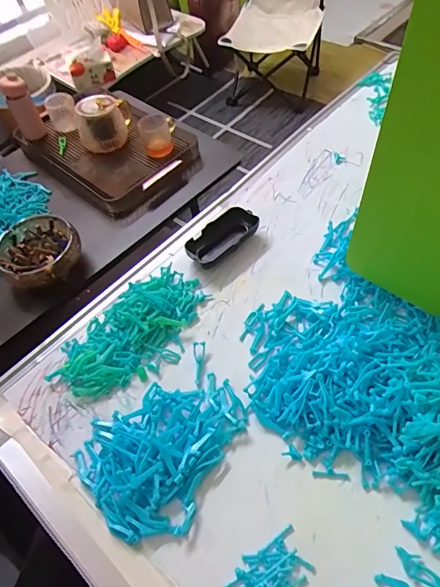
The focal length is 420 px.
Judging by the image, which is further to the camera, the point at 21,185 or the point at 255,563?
the point at 21,185

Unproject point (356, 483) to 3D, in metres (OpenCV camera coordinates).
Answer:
(0.129, 0.179, 0.394)

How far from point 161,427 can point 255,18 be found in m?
1.697

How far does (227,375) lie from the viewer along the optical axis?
46.5cm

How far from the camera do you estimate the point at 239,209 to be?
59.4 centimetres

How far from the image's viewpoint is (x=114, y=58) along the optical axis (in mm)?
1518

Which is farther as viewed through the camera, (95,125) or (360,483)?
(95,125)

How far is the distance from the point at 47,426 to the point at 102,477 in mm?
91

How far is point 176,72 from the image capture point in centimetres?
166.2

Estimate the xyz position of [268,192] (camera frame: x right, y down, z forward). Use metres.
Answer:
(0.075, -0.156, 0.648)

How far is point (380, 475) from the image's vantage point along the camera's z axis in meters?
0.394

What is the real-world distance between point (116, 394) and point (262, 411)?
0.538 ft

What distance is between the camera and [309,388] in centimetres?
42.8

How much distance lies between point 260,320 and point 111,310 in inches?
7.30

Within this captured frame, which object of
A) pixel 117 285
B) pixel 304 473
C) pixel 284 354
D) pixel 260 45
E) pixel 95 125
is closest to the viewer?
pixel 304 473

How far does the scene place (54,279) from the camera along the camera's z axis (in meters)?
0.688

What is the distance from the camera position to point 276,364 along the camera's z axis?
46.5cm

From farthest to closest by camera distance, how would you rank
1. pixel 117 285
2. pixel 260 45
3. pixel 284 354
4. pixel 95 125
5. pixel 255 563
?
pixel 260 45 → pixel 95 125 → pixel 117 285 → pixel 284 354 → pixel 255 563

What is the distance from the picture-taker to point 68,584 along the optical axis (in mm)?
497

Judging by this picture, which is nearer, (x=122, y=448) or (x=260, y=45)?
(x=122, y=448)

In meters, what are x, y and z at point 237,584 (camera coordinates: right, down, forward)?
(0.015, 0.246, 0.354)

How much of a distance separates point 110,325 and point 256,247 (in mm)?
224

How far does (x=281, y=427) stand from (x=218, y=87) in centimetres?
178.5
